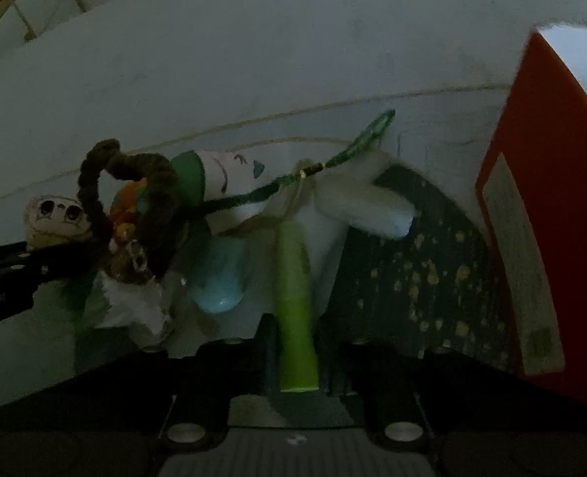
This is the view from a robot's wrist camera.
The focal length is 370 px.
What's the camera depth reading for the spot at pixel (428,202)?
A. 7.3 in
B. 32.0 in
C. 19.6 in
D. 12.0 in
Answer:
A. 7.3 in
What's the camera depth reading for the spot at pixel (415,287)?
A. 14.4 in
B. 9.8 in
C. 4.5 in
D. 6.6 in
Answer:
D. 6.6 in
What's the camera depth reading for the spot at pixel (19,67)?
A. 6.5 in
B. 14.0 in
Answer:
B. 14.0 in
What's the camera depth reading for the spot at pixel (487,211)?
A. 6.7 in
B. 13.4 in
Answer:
A. 6.7 in
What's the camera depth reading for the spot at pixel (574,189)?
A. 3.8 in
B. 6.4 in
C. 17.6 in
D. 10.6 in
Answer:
A. 3.8 in
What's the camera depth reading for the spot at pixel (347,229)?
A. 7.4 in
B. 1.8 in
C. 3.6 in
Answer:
A. 7.4 in
